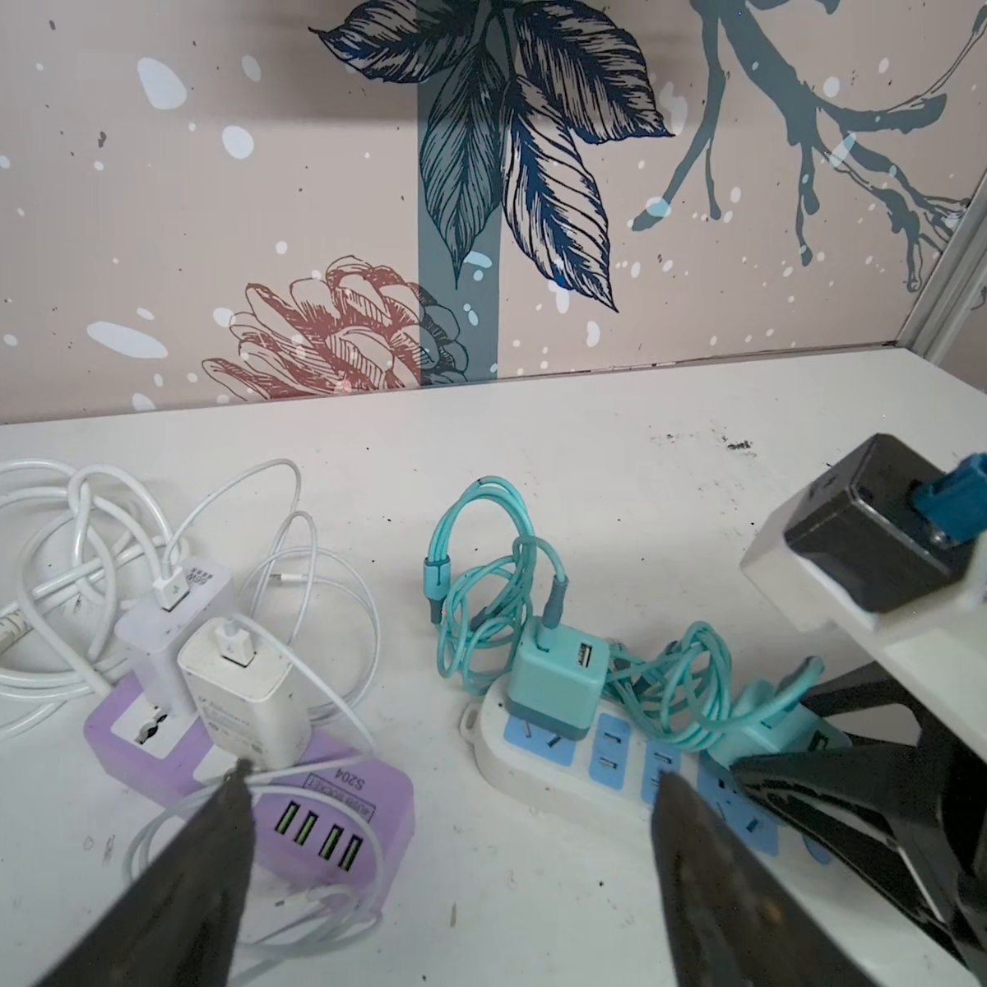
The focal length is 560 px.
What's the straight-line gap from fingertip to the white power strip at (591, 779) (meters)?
0.189 m
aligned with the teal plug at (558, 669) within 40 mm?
no
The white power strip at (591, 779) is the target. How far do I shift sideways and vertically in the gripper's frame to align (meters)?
right: 0.066 m / down: 0.141 m
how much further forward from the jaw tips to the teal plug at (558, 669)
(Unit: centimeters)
12.0 cm
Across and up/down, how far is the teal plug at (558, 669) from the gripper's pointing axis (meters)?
right: 0.049 m / down: 0.090 m
